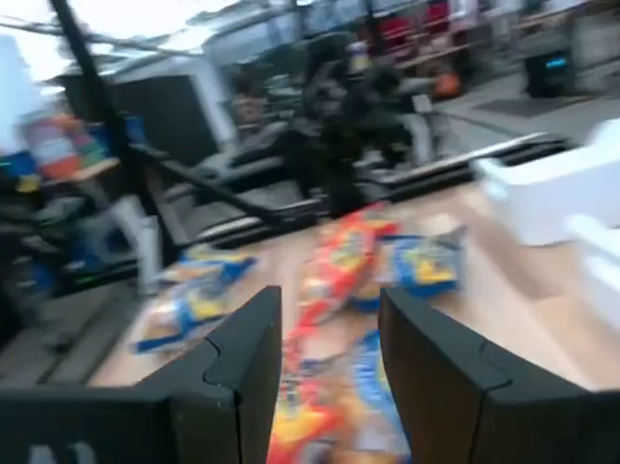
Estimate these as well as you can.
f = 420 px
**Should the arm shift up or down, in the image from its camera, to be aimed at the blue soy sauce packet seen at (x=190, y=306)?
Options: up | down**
down

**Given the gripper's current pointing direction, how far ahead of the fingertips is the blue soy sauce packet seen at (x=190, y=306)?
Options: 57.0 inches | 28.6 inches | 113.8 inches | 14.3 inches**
14.3 inches

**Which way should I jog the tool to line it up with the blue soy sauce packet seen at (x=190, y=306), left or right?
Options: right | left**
left

